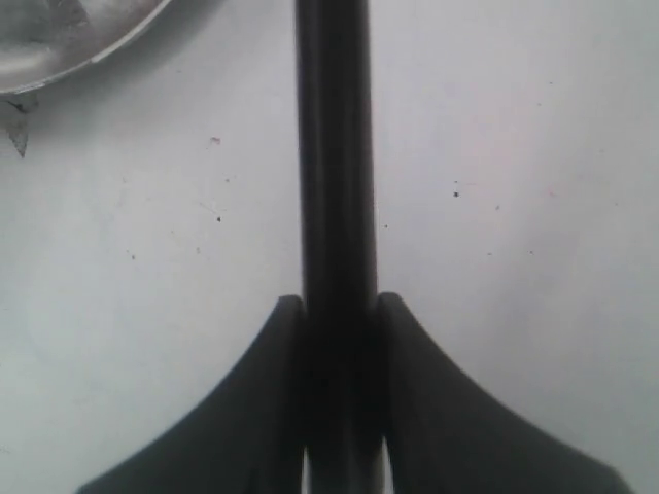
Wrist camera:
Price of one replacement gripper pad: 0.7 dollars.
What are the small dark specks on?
The small dark specks are on the pale surface.
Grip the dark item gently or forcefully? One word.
Gently
Give the depth of the spot at pixel <184, 90> relative to the camera.
about 242 mm
Looking at this photo, what's the depth of the spot at pixel <180, 242>?
about 244 mm
What depth does the camera see the spot seen at <334, 155> at?
about 108 mm
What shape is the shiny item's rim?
The visible part of its rim is curved, like part of a circle.
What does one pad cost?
0.7 dollars
I'd like to know the distance between the spot seen at <334, 155> and the spot at pixel <180, 242>.
about 156 mm
